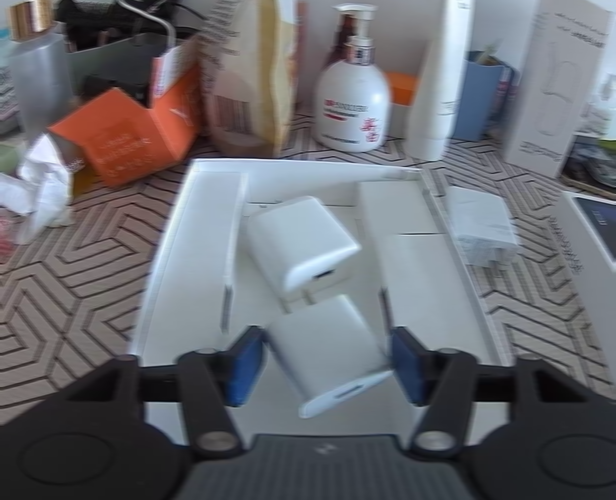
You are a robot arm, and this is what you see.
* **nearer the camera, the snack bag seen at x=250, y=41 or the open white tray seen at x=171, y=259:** open white tray
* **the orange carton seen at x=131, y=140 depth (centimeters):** 27
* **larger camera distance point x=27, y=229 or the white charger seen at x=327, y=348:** point x=27, y=229
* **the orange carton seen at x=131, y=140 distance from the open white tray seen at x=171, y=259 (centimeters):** 13
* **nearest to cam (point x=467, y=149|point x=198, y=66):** point x=198, y=66
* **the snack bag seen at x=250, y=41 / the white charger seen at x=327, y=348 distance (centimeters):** 21
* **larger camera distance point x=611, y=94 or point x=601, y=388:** point x=611, y=94
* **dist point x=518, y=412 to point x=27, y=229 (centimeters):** 34
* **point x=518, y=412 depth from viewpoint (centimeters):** 6
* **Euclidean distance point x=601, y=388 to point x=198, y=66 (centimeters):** 44
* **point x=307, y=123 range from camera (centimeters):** 40
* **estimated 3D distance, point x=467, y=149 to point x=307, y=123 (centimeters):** 19
